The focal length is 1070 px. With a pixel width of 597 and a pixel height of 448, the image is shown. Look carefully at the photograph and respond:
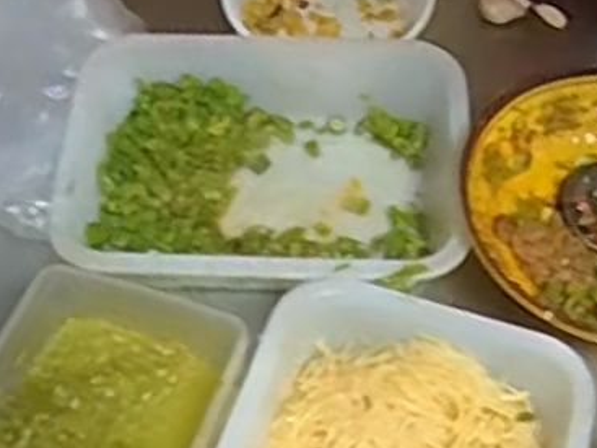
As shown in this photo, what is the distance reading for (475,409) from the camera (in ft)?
2.230

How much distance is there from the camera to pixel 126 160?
790 millimetres

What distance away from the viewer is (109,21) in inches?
34.00

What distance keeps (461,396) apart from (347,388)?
7.3cm

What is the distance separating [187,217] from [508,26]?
330mm

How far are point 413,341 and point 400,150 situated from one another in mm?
195

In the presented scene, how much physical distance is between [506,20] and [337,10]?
0.478 ft

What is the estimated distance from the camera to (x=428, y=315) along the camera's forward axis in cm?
69.1

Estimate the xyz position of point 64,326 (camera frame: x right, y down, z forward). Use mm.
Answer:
(-158, 69, 729)

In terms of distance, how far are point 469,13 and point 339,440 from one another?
0.434 meters

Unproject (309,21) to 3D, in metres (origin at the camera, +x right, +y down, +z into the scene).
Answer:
(0.010, -0.173, 0.917)

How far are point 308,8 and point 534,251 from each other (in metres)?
0.320

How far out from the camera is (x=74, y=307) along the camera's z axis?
73.6 centimetres

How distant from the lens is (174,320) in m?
0.736

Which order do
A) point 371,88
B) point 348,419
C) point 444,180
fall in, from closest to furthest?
point 348,419
point 444,180
point 371,88

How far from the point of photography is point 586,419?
633 millimetres

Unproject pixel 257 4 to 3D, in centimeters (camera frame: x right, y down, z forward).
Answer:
(-3.4, -18.6, 90.9)

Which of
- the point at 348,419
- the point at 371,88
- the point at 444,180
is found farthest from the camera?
the point at 371,88

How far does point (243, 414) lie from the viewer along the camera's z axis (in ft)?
2.119

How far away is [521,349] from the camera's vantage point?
2.232ft

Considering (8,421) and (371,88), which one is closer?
(8,421)

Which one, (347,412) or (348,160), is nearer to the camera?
(347,412)

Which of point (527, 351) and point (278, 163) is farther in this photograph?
point (278, 163)
